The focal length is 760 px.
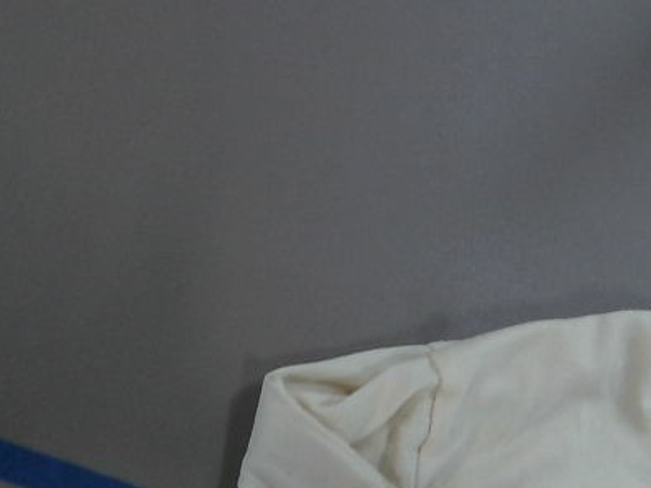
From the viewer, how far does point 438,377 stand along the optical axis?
26.1cm

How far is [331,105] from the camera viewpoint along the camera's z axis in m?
0.289

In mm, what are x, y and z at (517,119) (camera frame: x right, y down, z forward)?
(79, -52, 318)

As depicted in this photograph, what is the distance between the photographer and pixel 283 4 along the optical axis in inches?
11.72

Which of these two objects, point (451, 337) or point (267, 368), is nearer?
point (267, 368)

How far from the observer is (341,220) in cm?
27.3

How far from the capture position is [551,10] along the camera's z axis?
34.7cm

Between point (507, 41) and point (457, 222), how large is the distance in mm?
93

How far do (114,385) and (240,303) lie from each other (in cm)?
4.8

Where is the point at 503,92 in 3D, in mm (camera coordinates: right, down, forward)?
(74, -63, 320)

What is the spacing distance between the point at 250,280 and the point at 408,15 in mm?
137

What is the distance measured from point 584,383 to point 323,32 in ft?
0.546

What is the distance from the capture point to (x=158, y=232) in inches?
9.78

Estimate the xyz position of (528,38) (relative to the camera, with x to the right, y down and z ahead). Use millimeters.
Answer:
(89, -90, 336)

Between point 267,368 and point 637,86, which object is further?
point 637,86

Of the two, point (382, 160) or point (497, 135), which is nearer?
point (382, 160)

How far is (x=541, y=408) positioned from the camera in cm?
27.2

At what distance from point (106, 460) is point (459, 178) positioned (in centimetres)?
16.5

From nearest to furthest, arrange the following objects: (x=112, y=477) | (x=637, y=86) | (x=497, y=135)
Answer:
(x=112, y=477)
(x=497, y=135)
(x=637, y=86)

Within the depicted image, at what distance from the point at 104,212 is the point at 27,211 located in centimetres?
2.3

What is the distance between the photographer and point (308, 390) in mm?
245

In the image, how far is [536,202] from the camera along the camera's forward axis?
0.306 m

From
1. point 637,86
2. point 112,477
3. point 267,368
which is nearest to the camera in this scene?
point 112,477
